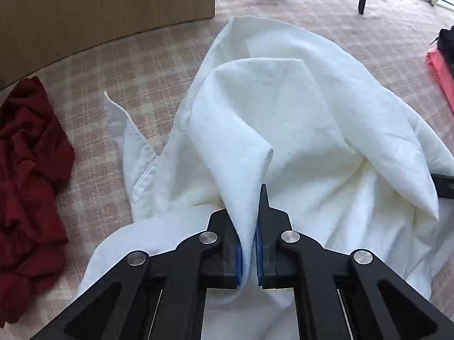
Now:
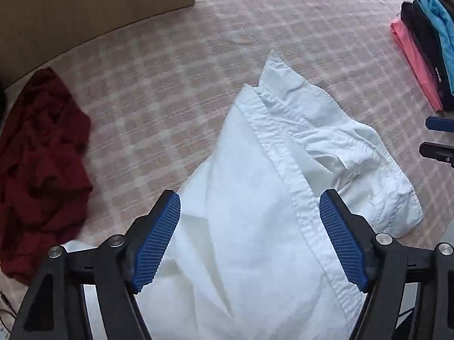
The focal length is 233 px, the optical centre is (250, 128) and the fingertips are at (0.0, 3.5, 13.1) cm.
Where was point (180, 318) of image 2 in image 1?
out of view
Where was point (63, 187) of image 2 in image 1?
[32, 235]
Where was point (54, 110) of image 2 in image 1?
[33, 132]
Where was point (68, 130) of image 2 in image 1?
[46, 160]
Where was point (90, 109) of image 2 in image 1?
[77, 135]
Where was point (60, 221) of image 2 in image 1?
[33, 268]
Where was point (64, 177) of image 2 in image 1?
[33, 223]
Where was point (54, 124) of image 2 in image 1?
[30, 150]
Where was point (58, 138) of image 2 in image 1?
[31, 169]
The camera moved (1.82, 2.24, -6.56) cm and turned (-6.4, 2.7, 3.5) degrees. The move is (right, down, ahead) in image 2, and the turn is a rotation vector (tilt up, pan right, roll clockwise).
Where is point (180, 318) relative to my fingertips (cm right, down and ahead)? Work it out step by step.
Same point in image 1: out of view, so can't triangulate
Depth by eye ≈ 18.4 cm
Right of the camera ≈ -7.8 cm
Down from the camera ≈ 21.1 cm
Offset = (right, down, depth) − fingertips = (-7.8, 21.1, 18.4) − (0.0, 3.5, 13.1) = (-7.8, 17.6, 5.3) cm
Would closing now pinch that exact spot? no
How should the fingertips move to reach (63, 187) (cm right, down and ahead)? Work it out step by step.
Same point in image 1: (32, 235)
Lens distortion: too large to triangulate
Depth by eye ≈ 17.8 cm
Right of the camera ≈ -19.5 cm
Down from the camera ≈ 6.2 cm
Offset = (right, down, depth) − fingertips = (-19.5, 6.2, 17.8) − (0.0, 3.5, 13.1) = (-19.5, 2.7, 4.7) cm
Would closing now pinch that exact spot? no
